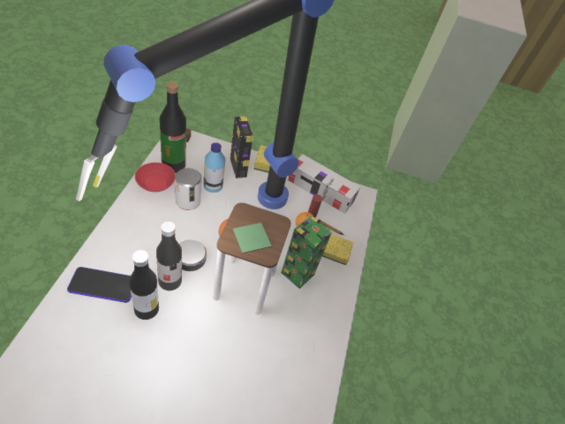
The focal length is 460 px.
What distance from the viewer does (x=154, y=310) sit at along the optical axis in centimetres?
109.9

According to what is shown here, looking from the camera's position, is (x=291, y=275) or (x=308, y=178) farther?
(x=308, y=178)

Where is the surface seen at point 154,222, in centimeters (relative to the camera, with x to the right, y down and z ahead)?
(-36.7, 2.9, 130.5)

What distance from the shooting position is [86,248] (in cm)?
121.3

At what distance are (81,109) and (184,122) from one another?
5.244ft

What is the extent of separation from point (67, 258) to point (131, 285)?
1.157 metres

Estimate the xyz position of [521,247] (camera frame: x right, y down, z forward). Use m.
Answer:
(1.307, 0.196, 2.498)

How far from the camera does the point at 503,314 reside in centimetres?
219.5

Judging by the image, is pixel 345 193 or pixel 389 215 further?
pixel 389 215

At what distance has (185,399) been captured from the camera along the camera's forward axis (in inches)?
39.84

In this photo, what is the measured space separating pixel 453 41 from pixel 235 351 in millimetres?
1751

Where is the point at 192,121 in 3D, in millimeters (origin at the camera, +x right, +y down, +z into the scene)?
(-532, -537, 2710)

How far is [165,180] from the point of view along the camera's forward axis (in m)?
1.407

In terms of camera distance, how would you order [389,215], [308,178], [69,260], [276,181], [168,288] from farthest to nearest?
[389,215] > [69,260] > [308,178] > [276,181] > [168,288]

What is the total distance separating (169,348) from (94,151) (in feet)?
1.586

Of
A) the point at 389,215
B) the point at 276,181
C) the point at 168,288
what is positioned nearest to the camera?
the point at 168,288

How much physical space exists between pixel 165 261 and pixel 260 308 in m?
0.265

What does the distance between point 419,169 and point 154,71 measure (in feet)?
6.861

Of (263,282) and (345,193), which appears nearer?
(263,282)

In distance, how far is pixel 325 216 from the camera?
142.7 centimetres

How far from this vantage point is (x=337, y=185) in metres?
1.424

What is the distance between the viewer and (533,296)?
229.5 cm

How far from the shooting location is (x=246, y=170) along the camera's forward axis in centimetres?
145.4
